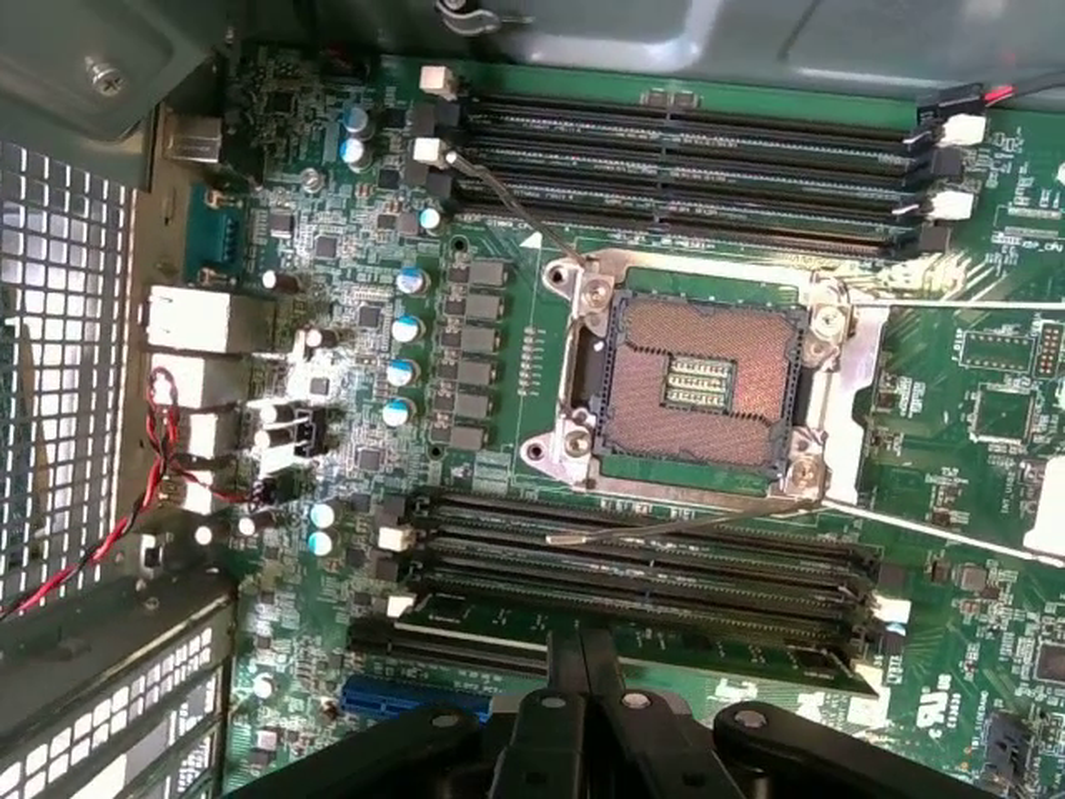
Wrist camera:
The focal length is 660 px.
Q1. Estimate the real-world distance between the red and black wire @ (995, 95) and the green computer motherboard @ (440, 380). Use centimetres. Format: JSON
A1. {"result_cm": 17.8}

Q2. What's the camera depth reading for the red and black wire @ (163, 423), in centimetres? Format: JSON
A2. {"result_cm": 20.0}

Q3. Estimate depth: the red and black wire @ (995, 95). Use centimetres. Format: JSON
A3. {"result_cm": 17.9}

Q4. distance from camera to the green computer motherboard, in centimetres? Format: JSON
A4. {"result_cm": 21.0}

